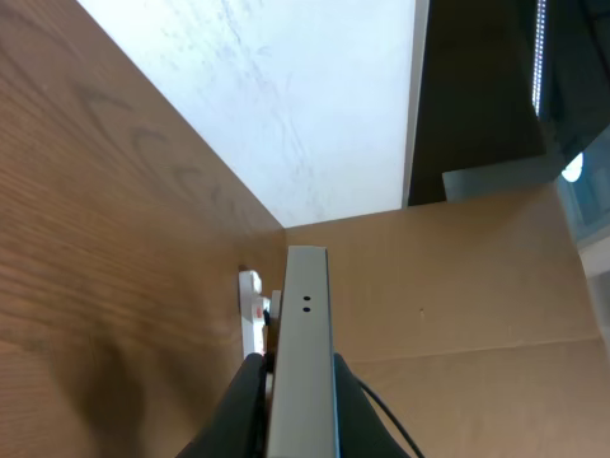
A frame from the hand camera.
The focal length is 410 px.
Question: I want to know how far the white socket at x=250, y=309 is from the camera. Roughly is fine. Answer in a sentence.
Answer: It's about 778mm away.

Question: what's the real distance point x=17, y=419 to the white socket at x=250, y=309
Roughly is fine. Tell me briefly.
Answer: Straight line: 502mm.

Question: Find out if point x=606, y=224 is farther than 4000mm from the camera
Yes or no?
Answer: no

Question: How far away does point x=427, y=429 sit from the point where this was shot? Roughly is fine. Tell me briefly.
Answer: Roughly 1024mm from the viewpoint.

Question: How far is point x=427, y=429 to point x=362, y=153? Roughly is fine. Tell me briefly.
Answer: About 700mm.

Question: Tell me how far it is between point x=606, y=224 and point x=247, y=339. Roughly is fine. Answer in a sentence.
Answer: I get 2200mm.

